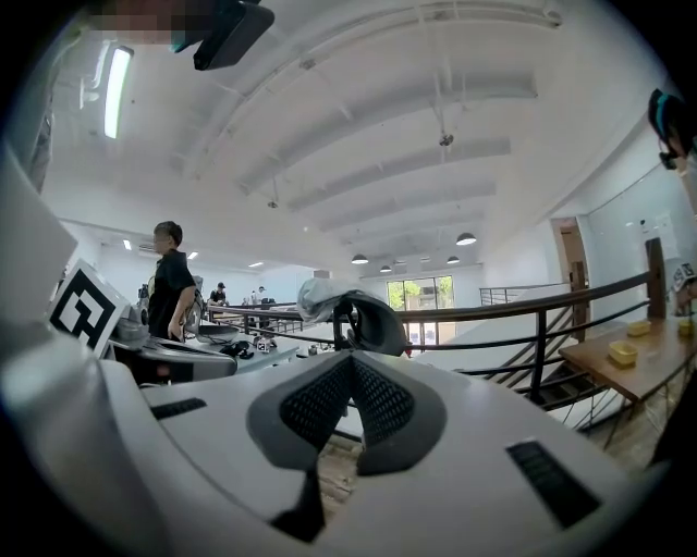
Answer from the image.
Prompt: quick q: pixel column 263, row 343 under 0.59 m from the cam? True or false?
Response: false

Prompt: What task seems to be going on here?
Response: The task isn't clear, as the gripper isn't holding anything that can be made out and people are just standing or sitting around the room.

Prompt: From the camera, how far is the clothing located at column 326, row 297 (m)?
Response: 0.40 m

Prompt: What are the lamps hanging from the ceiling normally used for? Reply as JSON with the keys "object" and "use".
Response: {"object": "hanging lamps", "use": "lighting the room"}

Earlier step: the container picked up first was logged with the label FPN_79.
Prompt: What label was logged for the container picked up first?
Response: The container picked up first was logged with the label FPN_79.

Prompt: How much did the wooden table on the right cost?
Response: The photo can't show what the wooden table cost.

